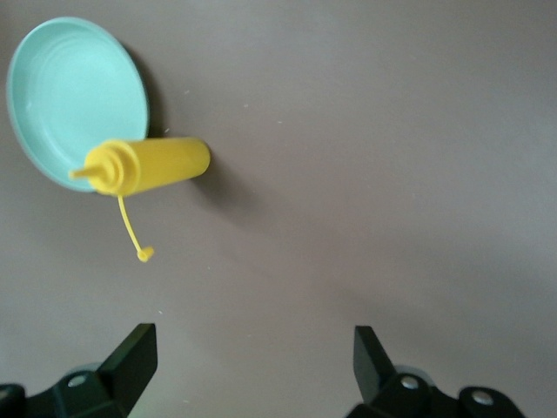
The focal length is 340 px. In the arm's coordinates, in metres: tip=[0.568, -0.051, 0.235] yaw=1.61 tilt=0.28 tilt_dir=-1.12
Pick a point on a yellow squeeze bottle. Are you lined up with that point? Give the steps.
Yellow squeeze bottle: pixel (123, 169)
Going straight down, the gripper lands at: (320, 217)
Gap right in the picture ~ -0.138 m
Gap up in the picture ~ 0.068 m
Picture right, in the arm's axes = (cos(yaw), sin(yaw)) = (cos(1.61), sin(1.61)) = (-0.039, 0.999)
Picture up, in the arm's axes = (-sin(yaw), cos(yaw)) = (-0.999, -0.039)
Move = gap right * picture right + gap up * picture up = -0.138 * (-0.039, 0.999) + 0.068 * (-0.999, -0.039) = (-0.063, -0.141) m
New position = tip + move = (0.568, -0.051) + (-0.063, -0.141) = (0.505, -0.192) m
Length of the move = sqrt((-0.063)**2 + (-0.141)**2) = 0.154 m
Lined up (within 0.02 m)? 0.154 >= 0.02, so no
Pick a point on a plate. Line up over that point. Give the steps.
Plate: pixel (76, 91)
Going straight down, the gripper lands at: (320, 217)
Gap right in the picture ~ -0.309 m
Gap up in the picture ~ 0.150 m
Picture right, in the arm's axes = (cos(yaw), sin(yaw)) = (cos(1.61), sin(1.61)) = (-0.039, 0.999)
Picture up, in the arm's axes = (-sin(yaw), cos(yaw)) = (-0.999, -0.039)
Move = gap right * picture right + gap up * picture up = -0.309 * (-0.039, 0.999) + 0.150 * (-0.999, -0.039) = (-0.138, -0.315) m
New position = tip + move = (0.568, -0.051) + (-0.138, -0.315) = (0.430, -0.366) m
Length of the move = sqrt((-0.138)**2 + (-0.315)**2) = 0.344 m
Lined up before moving (within 0.02 m)? 0.344 >= 0.02, so no
